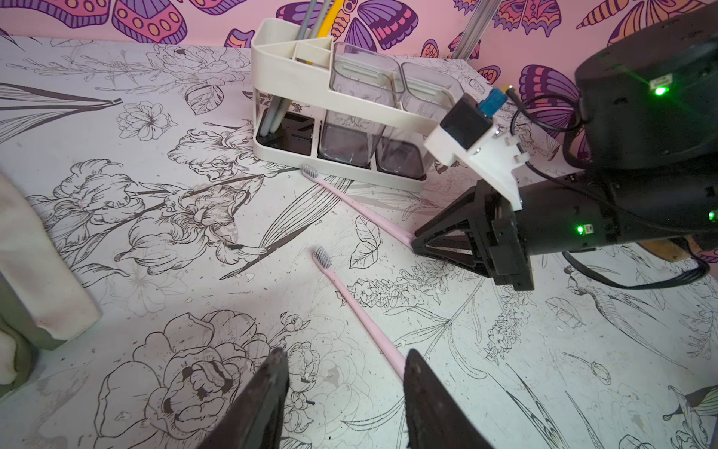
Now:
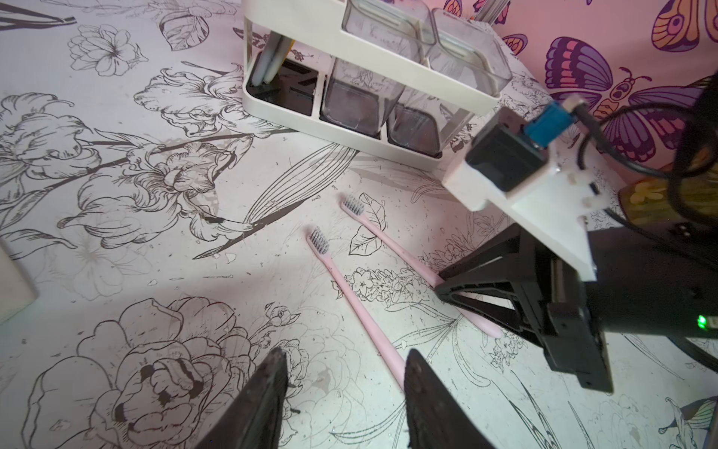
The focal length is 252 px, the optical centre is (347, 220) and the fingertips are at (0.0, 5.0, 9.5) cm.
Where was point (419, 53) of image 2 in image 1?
[393, 100]
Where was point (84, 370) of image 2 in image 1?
[139, 372]
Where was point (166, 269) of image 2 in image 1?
[198, 289]
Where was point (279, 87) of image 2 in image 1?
[282, 134]
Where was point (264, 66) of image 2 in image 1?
[269, 120]
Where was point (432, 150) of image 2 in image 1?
[417, 174]
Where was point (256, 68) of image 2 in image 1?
[263, 122]
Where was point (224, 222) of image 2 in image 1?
[243, 248]
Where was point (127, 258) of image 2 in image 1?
[168, 282]
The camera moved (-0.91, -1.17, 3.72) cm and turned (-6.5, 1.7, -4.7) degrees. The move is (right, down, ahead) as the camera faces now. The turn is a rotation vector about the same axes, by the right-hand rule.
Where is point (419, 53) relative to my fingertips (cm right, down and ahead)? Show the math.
Same point in image 1: (393, 100)
Lens distortion: small, but non-square pixels can throw off triangulation
Estimated depth ≈ 21.2 cm
Right of the camera ≈ 6.1 cm
Down from the camera ≈ -13.2 cm
Offset = (right, down, depth) − fingertips = (6.1, -13.2, 21.2) − (0.0, 5.0, 9.5) = (6.1, -18.2, 11.7) cm
Would closing now pinch that exact spot? no
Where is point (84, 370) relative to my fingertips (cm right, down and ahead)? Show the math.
Same point in image 1: (139, 372)
Lens distortion: small
Without the rotation = (139, 372) rotated by (6.5, -1.7, 4.7) degrees = (128, 322)
Shift in y = 322 − 370 = -48 px
Pixels from centre = 322 − 220 = 102 px
Depth = (focal length × move down − pixels from centre × move ahead) ÷ shift = (252 × (-1.17) − 102 × 3.72) ÷ (-48) = (-294.84 − 379.44) ÷ (-48) = -674.28 ÷ (-48) = 14.0 cm
Right of the camera ≈ -14.6 cm
Down from the camera ≈ 7.9 cm
Offset = (right, down, depth) − fingertips = (-14.6, 7.9, 14.0) − (0.0, 5.0, 9.5) = (-14.6, 2.9, 4.5) cm
Would closing now pinch that exact spot? no
